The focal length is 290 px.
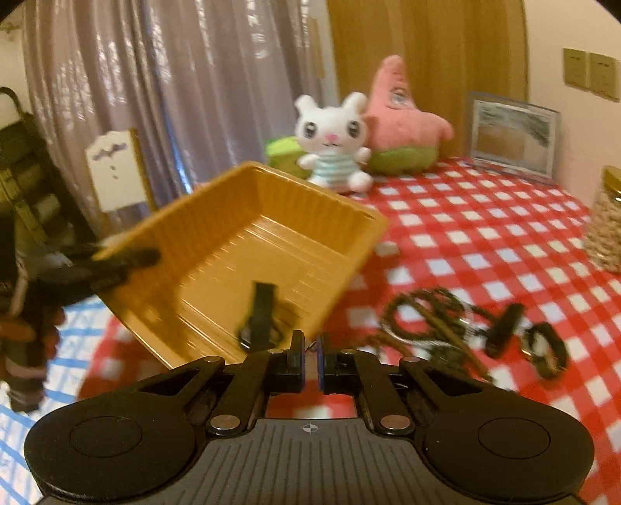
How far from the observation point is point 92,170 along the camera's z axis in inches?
43.94

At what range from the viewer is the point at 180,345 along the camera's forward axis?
26.7cm

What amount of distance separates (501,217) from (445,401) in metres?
0.443

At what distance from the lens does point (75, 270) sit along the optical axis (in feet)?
0.550

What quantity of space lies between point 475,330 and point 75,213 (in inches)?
88.35

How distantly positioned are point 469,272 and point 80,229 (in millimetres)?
2245

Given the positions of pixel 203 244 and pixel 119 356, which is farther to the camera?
pixel 203 244

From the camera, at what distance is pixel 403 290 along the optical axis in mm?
306

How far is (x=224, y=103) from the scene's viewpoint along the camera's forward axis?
1.233 meters

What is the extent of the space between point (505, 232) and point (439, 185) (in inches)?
7.08

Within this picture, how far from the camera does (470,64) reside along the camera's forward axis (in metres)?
0.463

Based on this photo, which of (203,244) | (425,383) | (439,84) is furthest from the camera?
(439,84)

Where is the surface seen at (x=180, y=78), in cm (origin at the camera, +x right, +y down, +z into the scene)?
(-65.7, -95.4, 112.3)

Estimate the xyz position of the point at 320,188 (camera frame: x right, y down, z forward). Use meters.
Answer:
(0.013, -0.099, 0.355)

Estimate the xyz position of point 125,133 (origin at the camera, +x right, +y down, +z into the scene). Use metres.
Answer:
(-0.858, -0.623, 1.037)

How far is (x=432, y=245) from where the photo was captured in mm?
359

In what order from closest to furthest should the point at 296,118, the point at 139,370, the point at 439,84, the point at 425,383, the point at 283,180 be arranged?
the point at 425,383
the point at 139,370
the point at 283,180
the point at 439,84
the point at 296,118

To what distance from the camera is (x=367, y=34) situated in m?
0.445

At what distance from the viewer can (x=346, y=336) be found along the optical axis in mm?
268

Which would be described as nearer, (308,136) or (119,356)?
(119,356)

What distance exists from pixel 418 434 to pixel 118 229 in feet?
6.137

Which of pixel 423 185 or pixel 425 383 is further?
pixel 423 185

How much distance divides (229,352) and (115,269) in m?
0.132
